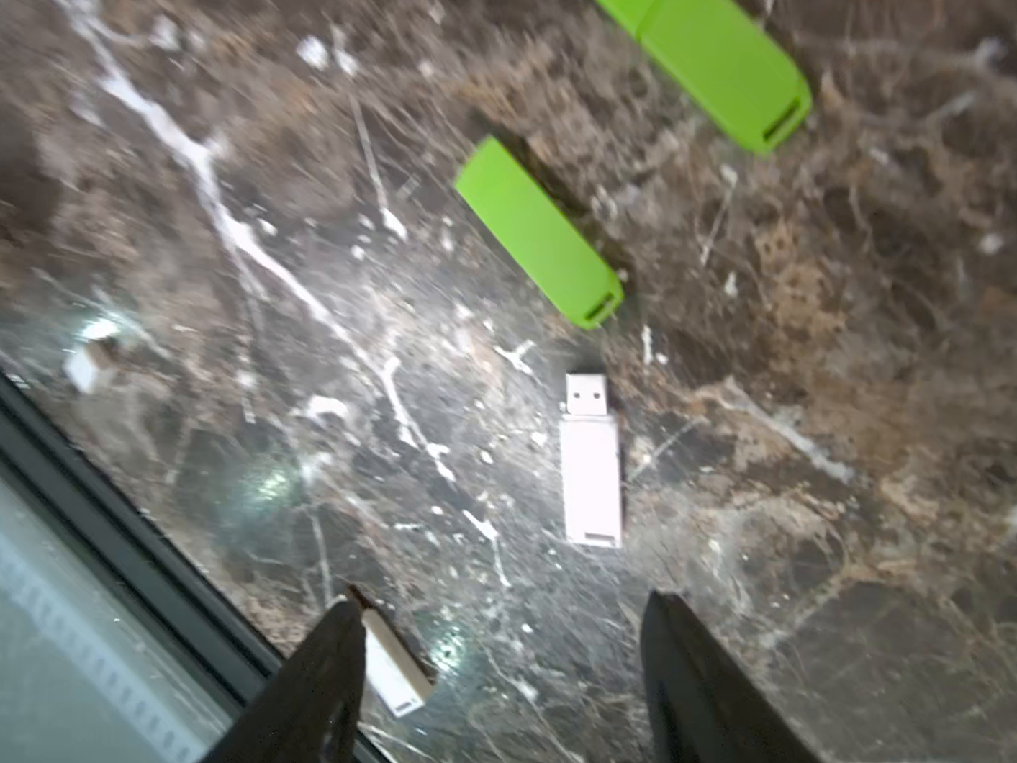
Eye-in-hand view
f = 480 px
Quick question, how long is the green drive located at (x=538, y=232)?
5.9 cm
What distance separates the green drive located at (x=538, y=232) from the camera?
13.8 cm
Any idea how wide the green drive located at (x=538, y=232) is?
1.9 cm
